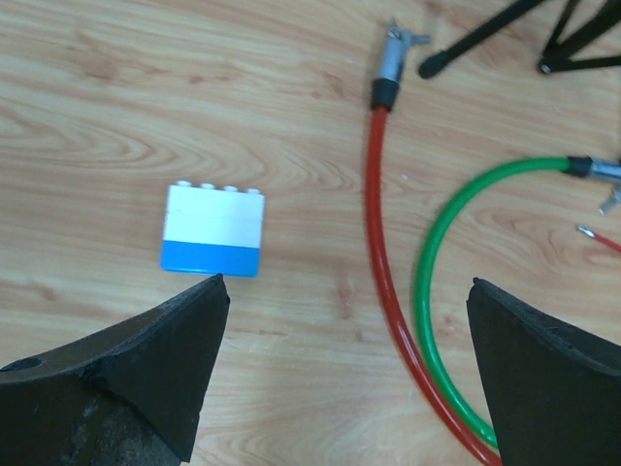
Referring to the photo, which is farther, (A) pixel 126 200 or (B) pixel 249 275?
(A) pixel 126 200

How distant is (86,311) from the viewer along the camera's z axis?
30.5cm

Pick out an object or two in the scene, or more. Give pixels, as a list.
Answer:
- thick red cable [375,223]

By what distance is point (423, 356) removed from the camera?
13.01 inches

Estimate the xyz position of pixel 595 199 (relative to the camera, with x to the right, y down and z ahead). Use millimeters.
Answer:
(278, -33, 383)

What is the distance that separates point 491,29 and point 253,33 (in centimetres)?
19.1

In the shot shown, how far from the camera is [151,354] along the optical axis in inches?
3.79

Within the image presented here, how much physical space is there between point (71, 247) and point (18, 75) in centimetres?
13.1

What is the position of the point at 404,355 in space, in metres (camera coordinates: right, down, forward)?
(0.075, 0.097, 0.326)

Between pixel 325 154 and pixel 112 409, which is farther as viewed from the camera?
pixel 325 154

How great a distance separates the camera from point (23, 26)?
0.33 metres

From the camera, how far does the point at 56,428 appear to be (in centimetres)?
6.6

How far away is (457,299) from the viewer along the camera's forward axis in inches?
13.64

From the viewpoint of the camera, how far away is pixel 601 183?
38.7 cm

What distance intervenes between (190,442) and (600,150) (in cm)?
44.6

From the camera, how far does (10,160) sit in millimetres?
313

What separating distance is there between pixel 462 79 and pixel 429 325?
22.9 centimetres

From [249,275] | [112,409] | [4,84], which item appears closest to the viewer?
[112,409]
